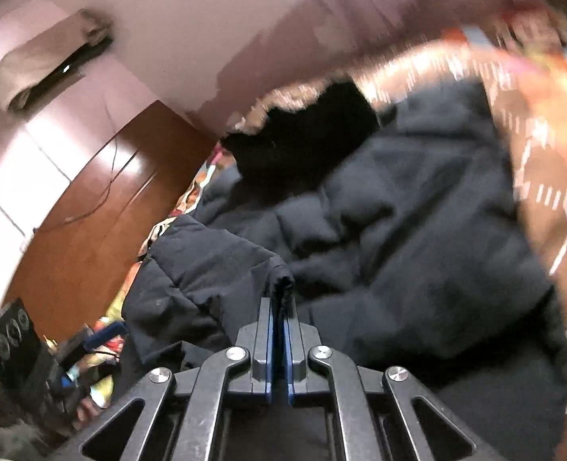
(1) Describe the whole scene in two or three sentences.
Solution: A dark garment lies spread on a surface covered with a colourful patterned cloth, and a gripper's jaws reach toward a fold of it from the bottom of the view. Behind it are a brown wooden panel and a pale wall, and part of some dark equipment with blue pieces shows at the lower left.
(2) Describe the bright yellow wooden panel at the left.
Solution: The wooden panel at the left is brown, not bright yellow.
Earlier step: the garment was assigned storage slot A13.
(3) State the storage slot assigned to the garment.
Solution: Slot A13.
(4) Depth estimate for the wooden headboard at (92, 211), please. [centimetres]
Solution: approx. 79.3 cm
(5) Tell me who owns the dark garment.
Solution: Can't tell from the photo.
